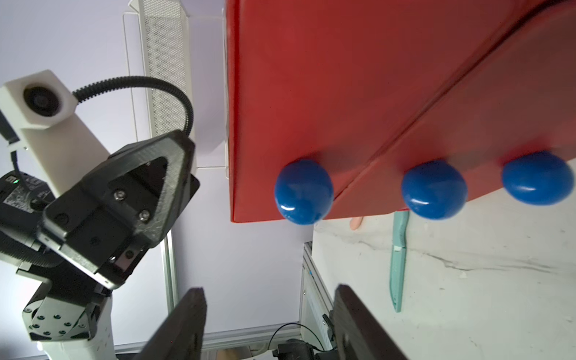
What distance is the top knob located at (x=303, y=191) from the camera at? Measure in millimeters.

It's 117 mm away.

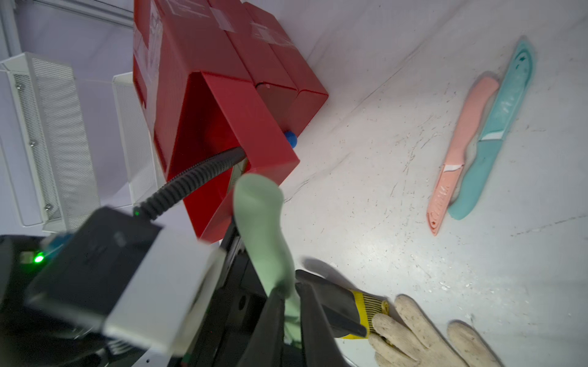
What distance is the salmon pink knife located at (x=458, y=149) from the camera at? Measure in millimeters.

It's 230 mm away.

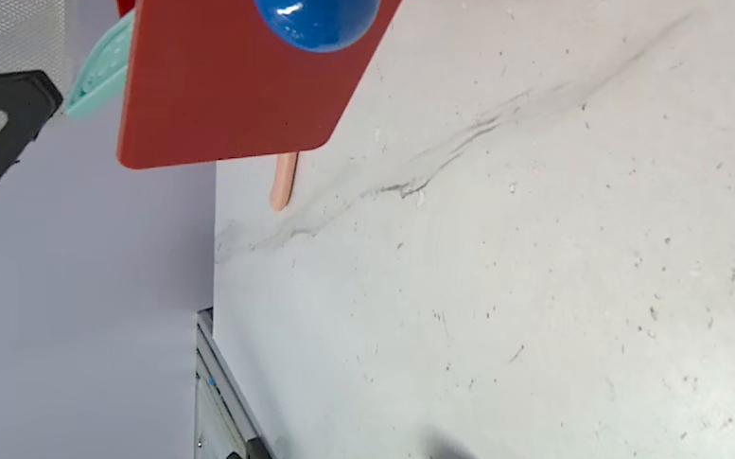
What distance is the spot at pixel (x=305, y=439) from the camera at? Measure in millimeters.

It's 524 mm away.

